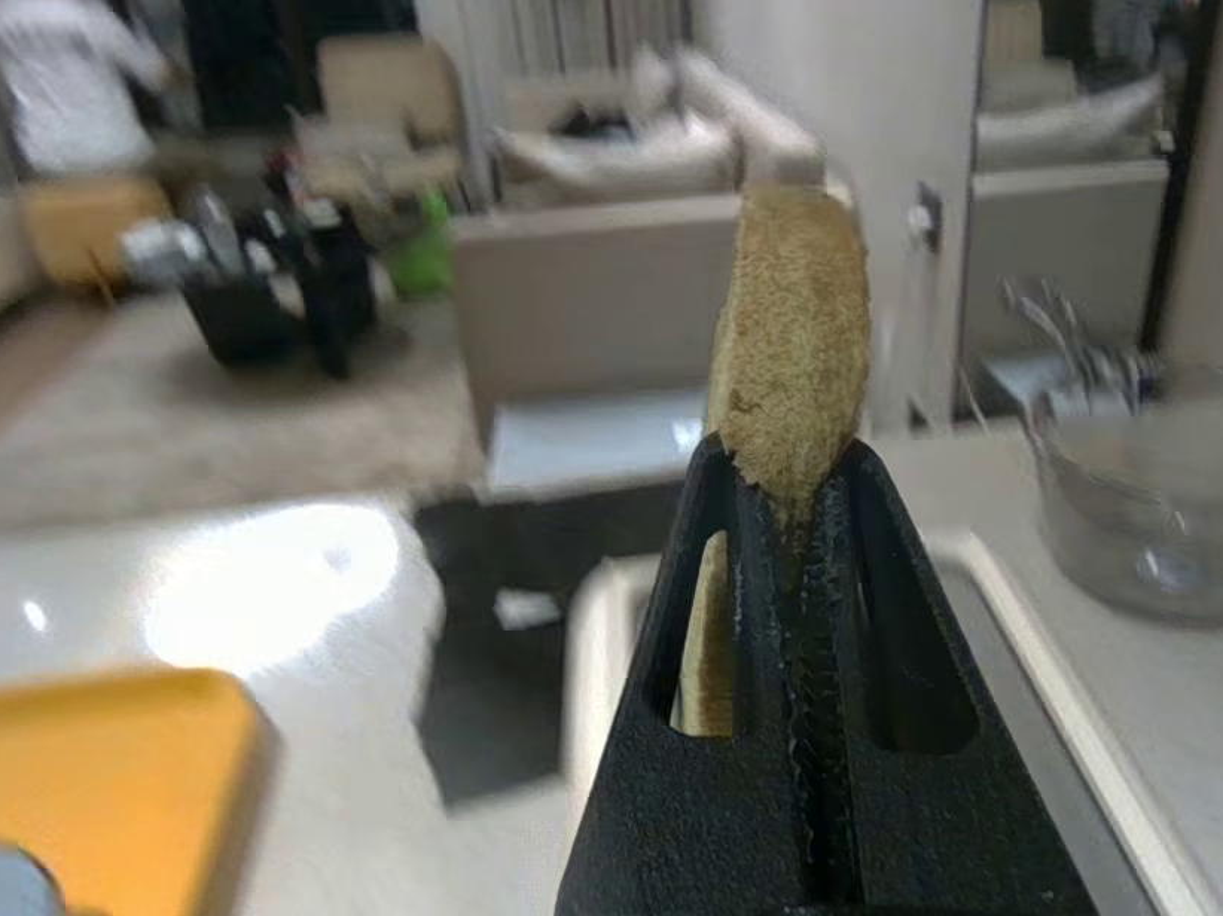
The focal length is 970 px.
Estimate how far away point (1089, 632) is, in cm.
49.6
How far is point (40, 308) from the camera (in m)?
3.752
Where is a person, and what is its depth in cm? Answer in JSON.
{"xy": [67, 67], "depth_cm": 320.3}
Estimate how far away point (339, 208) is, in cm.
295.6
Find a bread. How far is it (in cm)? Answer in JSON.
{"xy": [792, 320], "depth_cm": 12.0}
